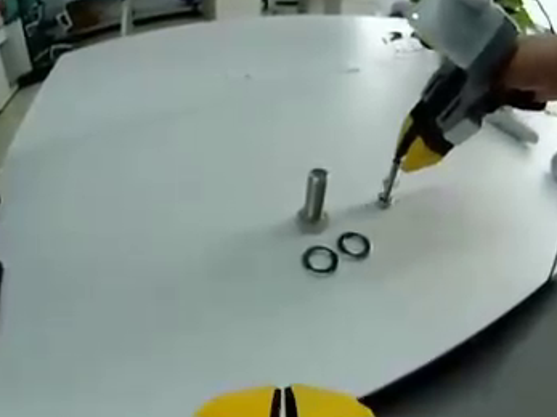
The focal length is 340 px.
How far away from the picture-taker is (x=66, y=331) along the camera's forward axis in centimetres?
25.5

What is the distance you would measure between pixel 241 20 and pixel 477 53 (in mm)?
1045

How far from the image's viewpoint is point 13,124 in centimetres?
222.6

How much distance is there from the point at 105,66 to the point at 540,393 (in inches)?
40.90

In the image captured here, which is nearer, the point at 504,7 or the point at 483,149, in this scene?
the point at 483,149

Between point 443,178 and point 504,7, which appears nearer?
point 443,178

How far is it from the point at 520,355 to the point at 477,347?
55 millimetres

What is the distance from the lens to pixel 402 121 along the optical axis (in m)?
0.540

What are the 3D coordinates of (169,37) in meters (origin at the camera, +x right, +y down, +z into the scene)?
(-0.331, -0.530, 0.910)

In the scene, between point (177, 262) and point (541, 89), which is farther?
point (177, 262)

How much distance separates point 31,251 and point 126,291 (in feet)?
0.498

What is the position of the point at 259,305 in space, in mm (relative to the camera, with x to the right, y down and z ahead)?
(-17, 85, 288)

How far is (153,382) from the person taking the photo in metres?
0.231

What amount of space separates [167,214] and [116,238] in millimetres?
64

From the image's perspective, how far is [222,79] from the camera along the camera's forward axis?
2.097ft

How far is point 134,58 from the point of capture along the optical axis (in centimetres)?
77.4

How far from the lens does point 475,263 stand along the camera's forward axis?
1.068 feet

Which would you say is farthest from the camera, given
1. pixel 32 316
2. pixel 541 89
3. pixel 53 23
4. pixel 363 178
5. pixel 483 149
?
pixel 53 23

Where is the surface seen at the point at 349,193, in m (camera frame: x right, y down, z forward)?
(0.084, -0.019, 0.398)

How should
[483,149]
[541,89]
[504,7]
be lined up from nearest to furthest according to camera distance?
1. [541,89]
2. [483,149]
3. [504,7]

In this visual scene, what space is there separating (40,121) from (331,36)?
808 millimetres

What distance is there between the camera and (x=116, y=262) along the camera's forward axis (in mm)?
315

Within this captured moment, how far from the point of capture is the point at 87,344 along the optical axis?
0.249 meters
